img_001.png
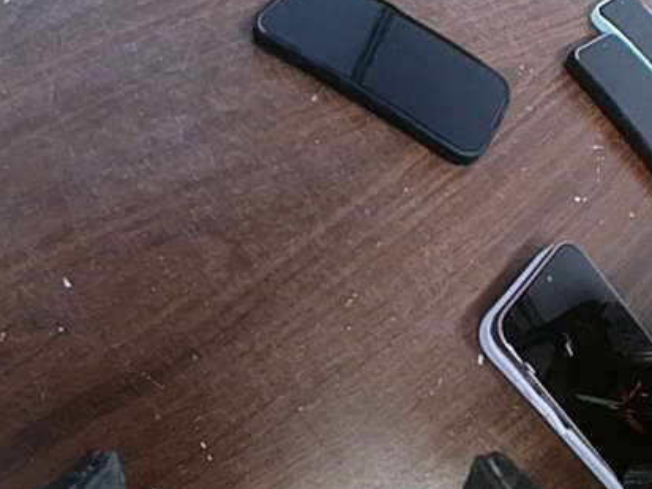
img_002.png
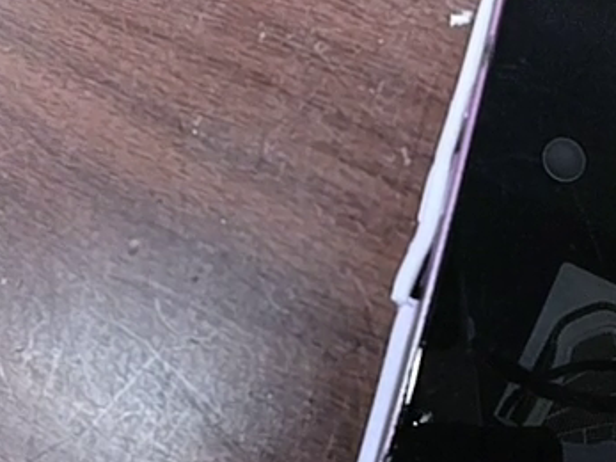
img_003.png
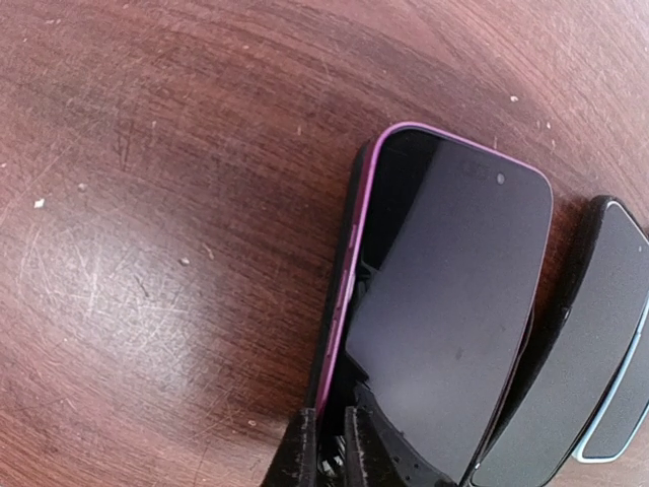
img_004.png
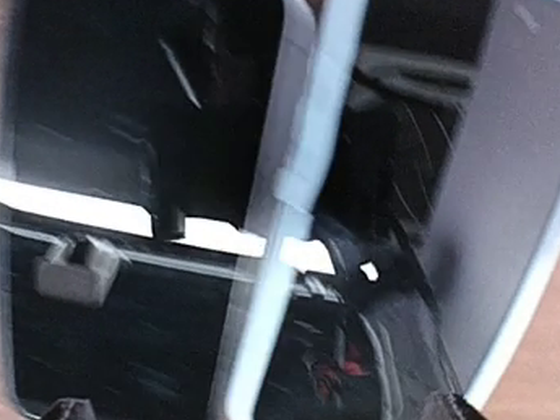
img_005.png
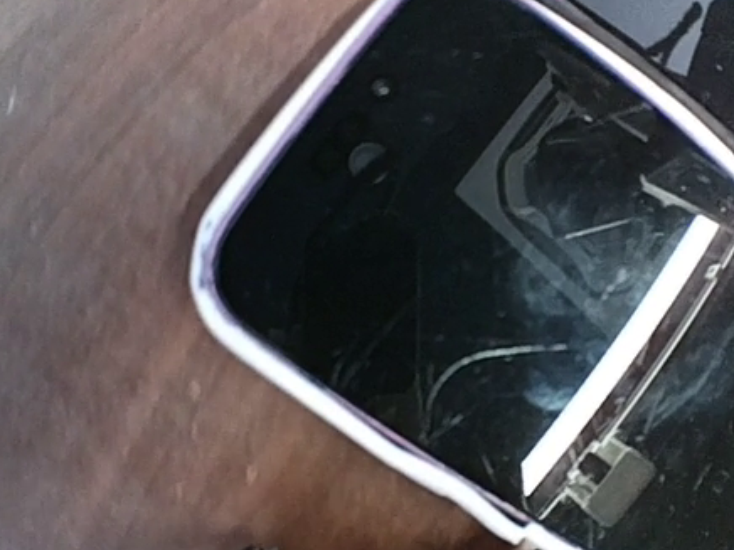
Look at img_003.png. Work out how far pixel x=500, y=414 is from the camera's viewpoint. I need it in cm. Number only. 11.8
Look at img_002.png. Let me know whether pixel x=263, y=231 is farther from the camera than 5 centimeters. yes
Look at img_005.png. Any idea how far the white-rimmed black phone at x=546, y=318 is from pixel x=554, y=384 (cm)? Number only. 1.1
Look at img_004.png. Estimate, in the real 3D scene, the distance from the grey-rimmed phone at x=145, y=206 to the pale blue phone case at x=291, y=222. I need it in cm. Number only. 3.6
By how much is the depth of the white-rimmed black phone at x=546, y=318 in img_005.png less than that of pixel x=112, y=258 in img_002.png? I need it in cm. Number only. 2.2
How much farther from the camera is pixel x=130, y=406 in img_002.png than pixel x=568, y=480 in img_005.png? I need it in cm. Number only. 2.0
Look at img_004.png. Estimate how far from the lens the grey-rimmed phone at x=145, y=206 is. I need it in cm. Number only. 13.4
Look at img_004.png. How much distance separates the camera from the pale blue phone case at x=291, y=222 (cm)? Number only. 13.7
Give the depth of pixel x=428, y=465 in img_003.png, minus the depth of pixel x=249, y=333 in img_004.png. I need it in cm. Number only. -4.4
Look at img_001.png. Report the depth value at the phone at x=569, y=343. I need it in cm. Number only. 24.4
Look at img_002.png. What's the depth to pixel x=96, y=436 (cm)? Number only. 10.9
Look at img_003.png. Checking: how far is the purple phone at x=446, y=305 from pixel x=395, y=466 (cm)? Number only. 5.3
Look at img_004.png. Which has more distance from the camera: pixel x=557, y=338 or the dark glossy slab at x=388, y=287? pixel x=557, y=338
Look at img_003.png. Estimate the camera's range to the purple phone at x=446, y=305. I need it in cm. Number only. 10.1
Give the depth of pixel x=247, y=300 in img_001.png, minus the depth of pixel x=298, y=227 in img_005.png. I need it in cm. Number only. 14.0
